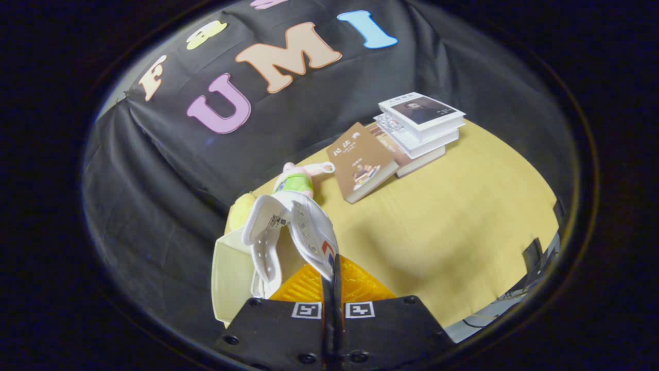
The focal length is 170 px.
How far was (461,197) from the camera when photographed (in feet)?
1.002

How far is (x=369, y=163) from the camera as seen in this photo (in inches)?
16.64

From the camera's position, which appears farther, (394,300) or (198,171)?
(198,171)

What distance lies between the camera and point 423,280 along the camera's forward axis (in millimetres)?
247

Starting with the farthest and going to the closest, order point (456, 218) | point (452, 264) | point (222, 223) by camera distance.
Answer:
point (222, 223)
point (456, 218)
point (452, 264)

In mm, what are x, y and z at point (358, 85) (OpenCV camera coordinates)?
(106, -518, 573)

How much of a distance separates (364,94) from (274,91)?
382 mm

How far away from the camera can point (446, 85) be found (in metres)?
0.513

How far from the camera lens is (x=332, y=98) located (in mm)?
618

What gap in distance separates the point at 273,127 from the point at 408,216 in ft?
2.217

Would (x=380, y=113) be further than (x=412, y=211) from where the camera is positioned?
Yes

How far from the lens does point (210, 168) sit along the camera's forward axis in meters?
0.738

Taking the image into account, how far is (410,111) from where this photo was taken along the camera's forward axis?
0.410 metres

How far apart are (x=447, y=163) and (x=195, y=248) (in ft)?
3.709

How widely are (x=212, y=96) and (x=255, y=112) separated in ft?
0.820

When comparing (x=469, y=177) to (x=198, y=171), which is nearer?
(x=469, y=177)

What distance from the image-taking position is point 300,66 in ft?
1.586

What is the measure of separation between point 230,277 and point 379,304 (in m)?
0.426

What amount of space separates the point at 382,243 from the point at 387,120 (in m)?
0.437

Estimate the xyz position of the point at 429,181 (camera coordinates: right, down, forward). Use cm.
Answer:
(24.0, -3.2, 37.6)

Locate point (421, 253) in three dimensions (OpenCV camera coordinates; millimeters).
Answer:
(176, 141, 283)

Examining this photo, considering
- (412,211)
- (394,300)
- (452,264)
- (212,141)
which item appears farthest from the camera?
(212,141)

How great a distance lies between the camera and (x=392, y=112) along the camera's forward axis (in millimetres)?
448
